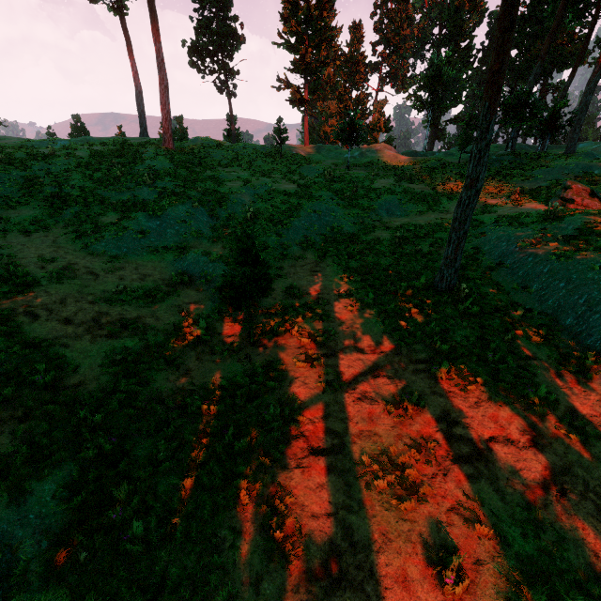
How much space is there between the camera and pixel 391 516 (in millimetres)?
5395

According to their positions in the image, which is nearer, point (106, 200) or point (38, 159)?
point (106, 200)

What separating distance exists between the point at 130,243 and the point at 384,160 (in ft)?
99.6

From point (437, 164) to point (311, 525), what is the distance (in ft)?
109

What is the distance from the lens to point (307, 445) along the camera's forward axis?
6504 mm

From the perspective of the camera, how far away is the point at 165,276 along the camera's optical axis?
12.6m

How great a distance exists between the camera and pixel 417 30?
5588cm

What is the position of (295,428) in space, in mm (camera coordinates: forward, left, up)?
(6750, 116, -2879)

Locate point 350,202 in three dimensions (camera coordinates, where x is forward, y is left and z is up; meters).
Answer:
(20.16, -3.37, 6.58)

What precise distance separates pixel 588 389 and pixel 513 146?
36.7m

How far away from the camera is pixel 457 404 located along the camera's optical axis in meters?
7.67

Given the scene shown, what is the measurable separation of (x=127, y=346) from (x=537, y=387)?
446 inches

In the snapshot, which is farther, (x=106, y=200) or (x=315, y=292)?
(x=106, y=200)

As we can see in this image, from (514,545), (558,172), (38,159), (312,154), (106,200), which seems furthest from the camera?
(312,154)

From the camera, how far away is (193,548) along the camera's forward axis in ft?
15.5

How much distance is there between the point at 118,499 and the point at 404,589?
4895 millimetres

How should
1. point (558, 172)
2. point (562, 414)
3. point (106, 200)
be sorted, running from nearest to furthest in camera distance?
point (562, 414)
point (106, 200)
point (558, 172)

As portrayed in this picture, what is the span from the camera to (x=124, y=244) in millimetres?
14109

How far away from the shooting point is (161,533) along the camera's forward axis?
194 inches

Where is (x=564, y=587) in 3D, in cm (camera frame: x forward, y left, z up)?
(462, -407, -442)

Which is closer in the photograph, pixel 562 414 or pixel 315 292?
pixel 562 414

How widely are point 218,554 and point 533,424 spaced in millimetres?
7289

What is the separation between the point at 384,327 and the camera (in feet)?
33.8
